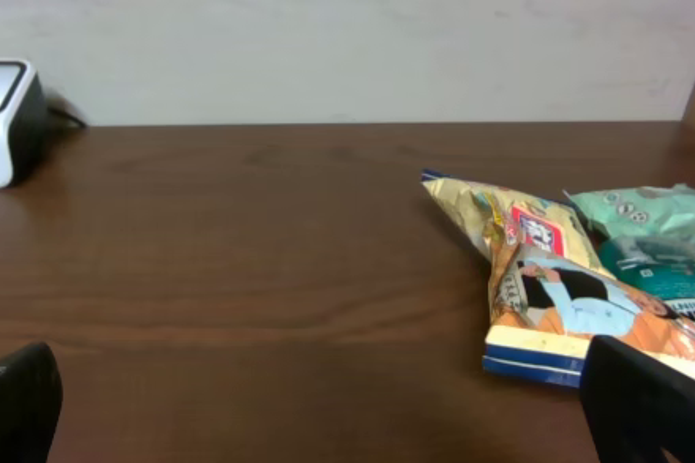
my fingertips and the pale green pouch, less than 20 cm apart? No
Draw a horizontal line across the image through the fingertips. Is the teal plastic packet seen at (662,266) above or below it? Above
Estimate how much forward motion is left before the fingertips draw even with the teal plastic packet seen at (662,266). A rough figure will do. 22 cm
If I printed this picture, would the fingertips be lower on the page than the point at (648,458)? No
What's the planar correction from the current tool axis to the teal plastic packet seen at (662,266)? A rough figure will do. Right by 23 cm and down by 11 cm
